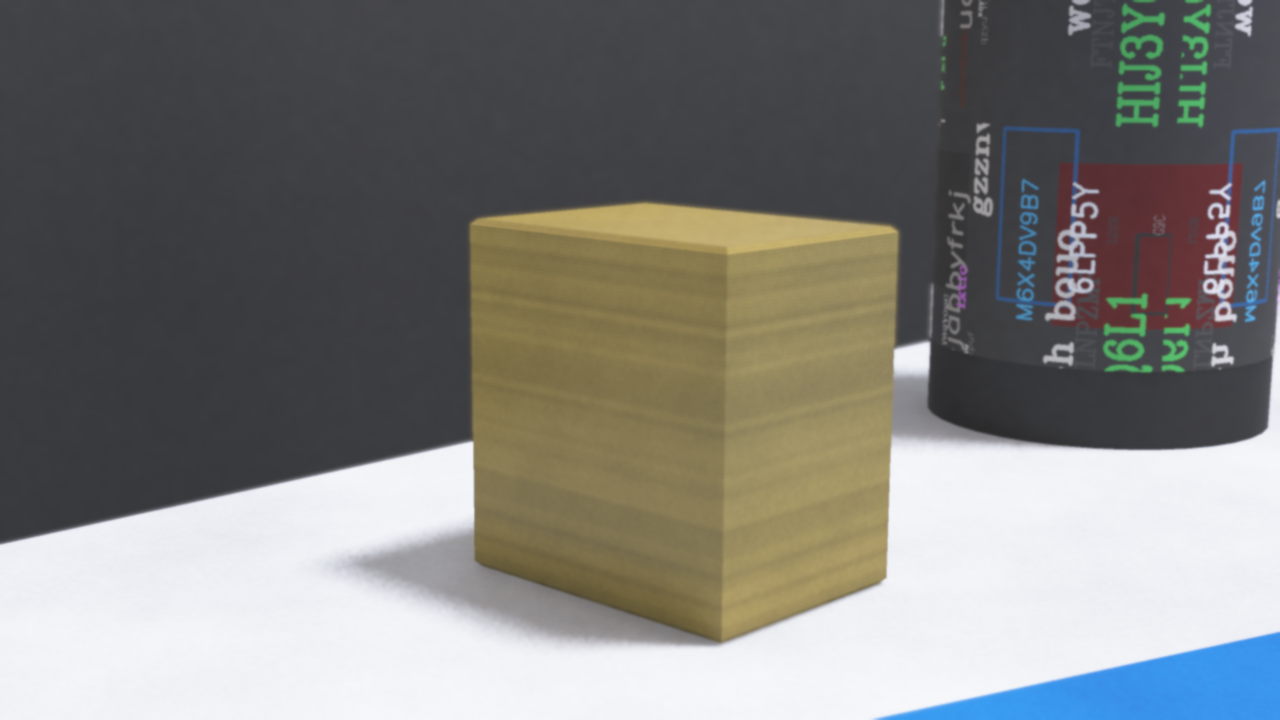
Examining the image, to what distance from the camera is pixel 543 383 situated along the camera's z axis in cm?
23.0

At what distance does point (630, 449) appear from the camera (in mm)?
220

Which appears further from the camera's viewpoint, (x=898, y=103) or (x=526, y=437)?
(x=898, y=103)

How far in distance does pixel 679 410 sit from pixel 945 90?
0.481 ft

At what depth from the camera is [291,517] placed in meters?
0.270

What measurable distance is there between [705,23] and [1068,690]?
1.446ft

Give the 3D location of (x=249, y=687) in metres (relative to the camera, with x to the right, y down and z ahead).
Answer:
(-0.046, 0.038, 0.199)

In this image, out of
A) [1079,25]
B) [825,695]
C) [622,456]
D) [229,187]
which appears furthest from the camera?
[229,187]

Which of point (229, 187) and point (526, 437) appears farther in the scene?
point (229, 187)

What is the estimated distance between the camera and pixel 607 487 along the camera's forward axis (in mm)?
224

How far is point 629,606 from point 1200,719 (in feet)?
0.240

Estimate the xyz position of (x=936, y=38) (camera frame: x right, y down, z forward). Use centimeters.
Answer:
(12.5, -13.5, 71.4)

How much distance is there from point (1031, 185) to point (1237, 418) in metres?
0.060

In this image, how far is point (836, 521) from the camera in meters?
0.228

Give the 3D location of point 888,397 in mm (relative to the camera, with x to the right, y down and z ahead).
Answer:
(34, 5, 233)

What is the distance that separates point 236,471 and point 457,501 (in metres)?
0.224

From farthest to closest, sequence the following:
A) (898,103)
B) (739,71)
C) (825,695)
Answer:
(898,103), (739,71), (825,695)

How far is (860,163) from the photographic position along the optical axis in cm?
68.7

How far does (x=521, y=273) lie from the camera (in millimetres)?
230

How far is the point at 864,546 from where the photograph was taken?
0.234 metres

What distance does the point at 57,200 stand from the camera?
0.436 metres
